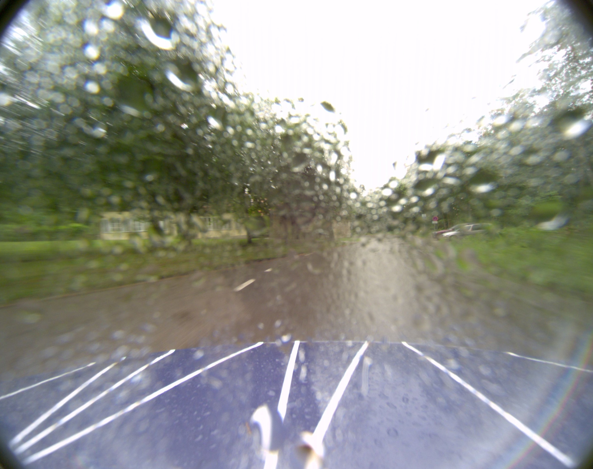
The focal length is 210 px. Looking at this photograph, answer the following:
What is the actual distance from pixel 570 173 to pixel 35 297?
45065 millimetres

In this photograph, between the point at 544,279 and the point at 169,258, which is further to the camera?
the point at 169,258

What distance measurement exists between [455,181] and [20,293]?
44.5 metres

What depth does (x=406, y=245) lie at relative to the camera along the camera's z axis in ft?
66.9

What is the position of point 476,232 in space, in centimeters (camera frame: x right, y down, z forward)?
(1697, -41, 1976)

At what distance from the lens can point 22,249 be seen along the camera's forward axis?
558 inches

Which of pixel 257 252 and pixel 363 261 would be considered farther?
pixel 257 252

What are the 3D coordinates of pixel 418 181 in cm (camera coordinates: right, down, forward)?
(2112, -968, 3642)

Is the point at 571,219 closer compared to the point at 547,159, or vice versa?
the point at 571,219

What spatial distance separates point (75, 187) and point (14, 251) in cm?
646

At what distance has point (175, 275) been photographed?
8764 millimetres

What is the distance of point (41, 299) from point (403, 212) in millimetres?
62867

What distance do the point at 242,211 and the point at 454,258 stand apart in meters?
20.2

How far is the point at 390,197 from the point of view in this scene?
188 ft

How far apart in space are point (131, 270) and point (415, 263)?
1271 cm

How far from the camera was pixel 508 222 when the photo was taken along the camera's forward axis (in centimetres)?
2740

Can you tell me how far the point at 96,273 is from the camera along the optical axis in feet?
24.3

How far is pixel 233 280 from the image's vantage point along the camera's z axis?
7.89 meters

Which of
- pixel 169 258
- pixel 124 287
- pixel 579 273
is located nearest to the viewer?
pixel 579 273

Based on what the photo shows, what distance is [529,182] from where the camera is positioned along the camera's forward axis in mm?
23998

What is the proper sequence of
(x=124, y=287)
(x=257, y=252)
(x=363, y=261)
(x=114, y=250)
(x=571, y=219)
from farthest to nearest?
1. (x=571, y=219)
2. (x=114, y=250)
3. (x=257, y=252)
4. (x=363, y=261)
5. (x=124, y=287)

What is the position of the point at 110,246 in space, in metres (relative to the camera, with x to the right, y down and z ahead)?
(-15.26, 0.78, 16.94)

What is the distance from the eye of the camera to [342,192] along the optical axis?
82.2 feet
